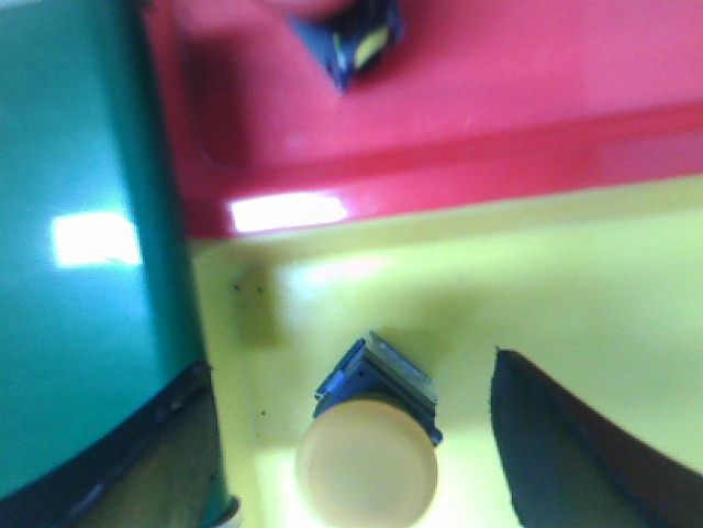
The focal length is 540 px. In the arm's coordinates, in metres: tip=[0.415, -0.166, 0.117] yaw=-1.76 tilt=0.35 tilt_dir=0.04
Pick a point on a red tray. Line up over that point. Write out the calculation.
Red tray: at (503, 99)
Going straight down, the gripper lands at: (380, 325)
Gap right in the image ≈ 0.048 m
Gap up in the image ≈ 0.085 m
Image right, in the arm's axes = (cos(yaw), sin(yaw)) = (cos(-1.76), sin(-1.76)) = (-0.188, -0.982)
Image up, in the arm's axes = (-sin(yaw), cos(yaw)) = (0.982, -0.188)
Move = gap right × image right + gap up × image up = 0.048 × (-0.188, -0.982) + 0.085 × (0.982, -0.188) = (0.074, -0.063) m
Goal = tip + move = (0.415, -0.166) + (0.074, -0.063) = (0.489, -0.229) m
Distance to move = √(0.074² + (-0.063)²) = 0.097 m
Lined up already (within 0.02 m)? 0.097 ≥ 0.02, so no
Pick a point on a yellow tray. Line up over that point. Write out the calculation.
Yellow tray: at (584, 281)
Going straight down, the gripper lands at: (380, 325)
Gap right in the image ≈ 0.078 m
Gap up in the image ≈ 0.017 m
Image right, in the arm's axes = (cos(yaw), sin(yaw)) = (cos(-1.76), sin(-1.76)) = (-0.188, -0.982)
Image up, in the arm's axes = (-sin(yaw), cos(yaw)) = (0.982, -0.188)
Move = gap right × image right + gap up × image up = 0.078 × (-0.188, -0.982) + 0.017 × (0.982, -0.188) = (0.002, -0.080) m
Goal = tip + move = (0.415, -0.166) + (0.002, -0.080) = (0.417, -0.246) m
Distance to move = √(0.002² + (-0.080)²) = 0.080 m
Lined up already (within 0.02 m)? 0.080 ≥ 0.02, so no
